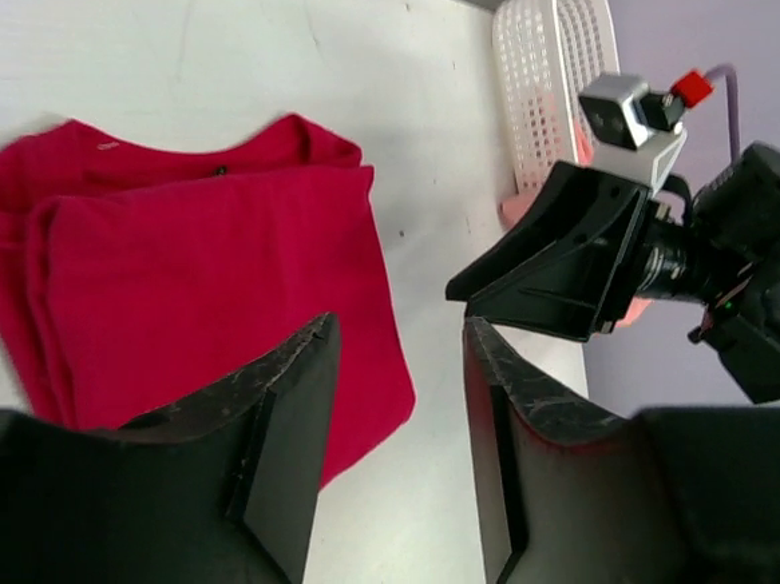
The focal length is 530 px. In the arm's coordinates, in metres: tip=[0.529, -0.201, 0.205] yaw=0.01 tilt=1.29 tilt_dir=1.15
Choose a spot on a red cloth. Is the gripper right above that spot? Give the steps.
Red cloth: pixel (155, 273)
Spot straight below the gripper: (127, 338)
Offset right in the image ≈ 0.008 m
Offset up in the image ≈ 0.032 m
Image right, in the arm's axes = (cos(yaw), sin(yaw)) = (cos(0.01), sin(0.01)) = (1.000, 0.010)
Image up, in the arm's axes = (-sin(yaw), cos(yaw)) = (-0.010, 1.000)
Move = offset right × image right + offset up × image up = 0.008 × (1.000, 0.010) + 0.032 × (-0.010, 1.000) = (0.008, 0.032) m
New position = tip + move = (0.529, -0.201) + (0.008, 0.032) = (0.537, -0.169) m
Length of the move = √(0.008² + 0.032²) = 0.033 m
Lined up (within 0.02 m)? 0.033 ≥ 0.02, so no
